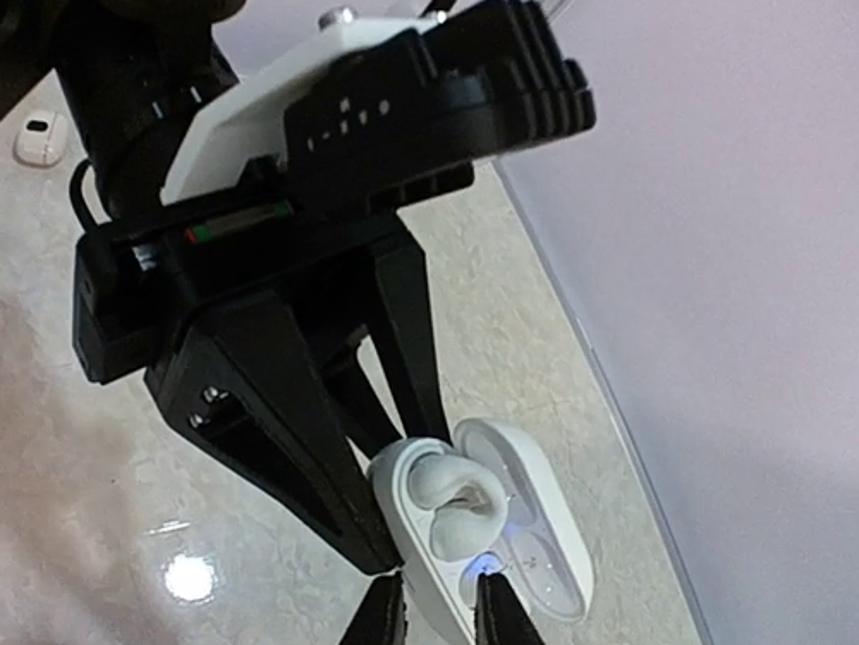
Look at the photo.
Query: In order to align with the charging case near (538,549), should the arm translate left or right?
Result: right
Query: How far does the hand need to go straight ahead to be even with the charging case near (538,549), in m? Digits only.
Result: 0.035
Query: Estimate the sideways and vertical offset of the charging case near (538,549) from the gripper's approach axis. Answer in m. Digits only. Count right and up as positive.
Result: (0.026, -0.029)
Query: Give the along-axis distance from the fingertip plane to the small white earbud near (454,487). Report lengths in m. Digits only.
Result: 0.040
